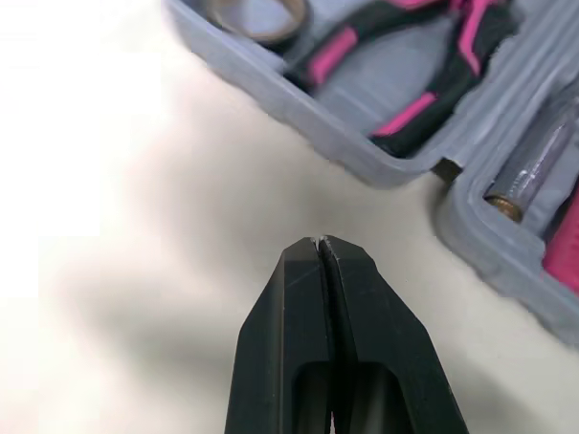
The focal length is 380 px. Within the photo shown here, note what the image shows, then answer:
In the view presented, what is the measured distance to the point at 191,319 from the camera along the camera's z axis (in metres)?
0.111

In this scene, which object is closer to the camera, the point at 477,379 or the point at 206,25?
the point at 477,379

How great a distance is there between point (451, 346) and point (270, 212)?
0.071 m

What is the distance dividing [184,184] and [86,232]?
3.4 centimetres

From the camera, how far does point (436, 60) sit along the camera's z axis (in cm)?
15.2

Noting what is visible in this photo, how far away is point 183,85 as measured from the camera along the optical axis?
0.138 metres

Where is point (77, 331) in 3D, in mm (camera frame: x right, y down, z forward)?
(-60, 32, 104)

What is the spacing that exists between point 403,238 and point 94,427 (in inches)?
4.17

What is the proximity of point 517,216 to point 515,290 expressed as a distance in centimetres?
2.5

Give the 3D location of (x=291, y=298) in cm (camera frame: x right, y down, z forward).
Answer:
(0.0, 1.4, 6.6)

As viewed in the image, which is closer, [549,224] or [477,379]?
[477,379]

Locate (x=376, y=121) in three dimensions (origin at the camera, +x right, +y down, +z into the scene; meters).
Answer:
(0.031, -0.034, 0.136)

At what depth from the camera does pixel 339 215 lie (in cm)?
12.7

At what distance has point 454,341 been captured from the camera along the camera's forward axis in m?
0.117

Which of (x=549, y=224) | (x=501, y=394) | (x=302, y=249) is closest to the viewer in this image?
(x=302, y=249)

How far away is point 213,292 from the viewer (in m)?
0.114

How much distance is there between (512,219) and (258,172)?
8.7 centimetres

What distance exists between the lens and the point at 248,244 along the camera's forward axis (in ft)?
0.398

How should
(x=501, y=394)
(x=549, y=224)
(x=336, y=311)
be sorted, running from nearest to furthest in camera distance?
(x=336, y=311)
(x=501, y=394)
(x=549, y=224)

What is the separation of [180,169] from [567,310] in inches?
5.11

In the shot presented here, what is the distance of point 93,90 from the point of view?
13.3 cm

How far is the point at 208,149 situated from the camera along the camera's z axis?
0.131 m

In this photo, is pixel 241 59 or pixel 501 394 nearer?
pixel 501 394
